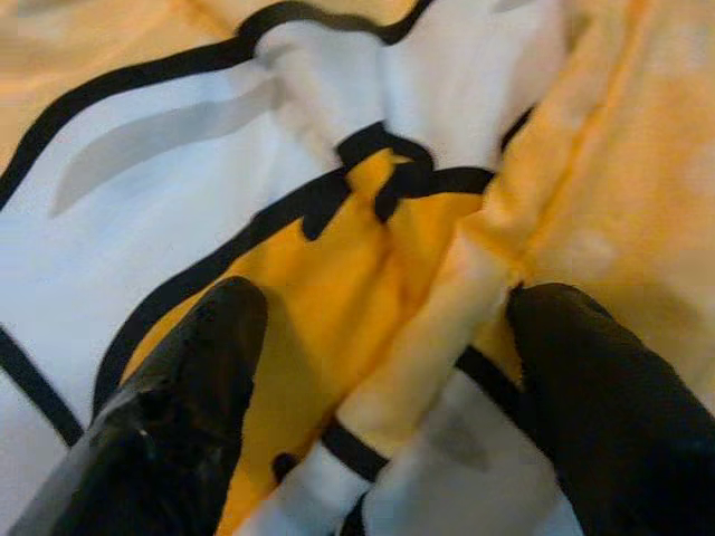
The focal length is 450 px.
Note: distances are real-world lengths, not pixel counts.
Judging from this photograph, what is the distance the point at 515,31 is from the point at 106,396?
125mm

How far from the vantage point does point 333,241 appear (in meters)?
0.11

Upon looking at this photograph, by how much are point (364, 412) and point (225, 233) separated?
53 mm

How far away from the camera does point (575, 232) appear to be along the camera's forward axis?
0.10 meters

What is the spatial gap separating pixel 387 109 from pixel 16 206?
0.09 m

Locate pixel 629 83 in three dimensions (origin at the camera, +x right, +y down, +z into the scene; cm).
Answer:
(6.0, -4.0, 10.0)

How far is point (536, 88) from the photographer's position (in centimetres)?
10.2

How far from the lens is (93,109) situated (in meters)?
0.11

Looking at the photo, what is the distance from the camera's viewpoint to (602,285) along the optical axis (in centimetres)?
9.9

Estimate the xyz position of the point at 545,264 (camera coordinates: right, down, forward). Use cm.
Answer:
(4.1, 0.0, 9.9)

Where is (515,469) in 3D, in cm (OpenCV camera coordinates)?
(3.3, 4.4, 9.6)

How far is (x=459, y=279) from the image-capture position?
97 millimetres

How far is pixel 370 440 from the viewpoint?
3.78 inches

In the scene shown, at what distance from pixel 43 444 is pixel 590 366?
0.384 feet

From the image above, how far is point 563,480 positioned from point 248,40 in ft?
0.37

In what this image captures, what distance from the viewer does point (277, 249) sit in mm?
108

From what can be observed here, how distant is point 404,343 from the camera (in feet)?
0.32

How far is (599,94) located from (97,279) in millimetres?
122
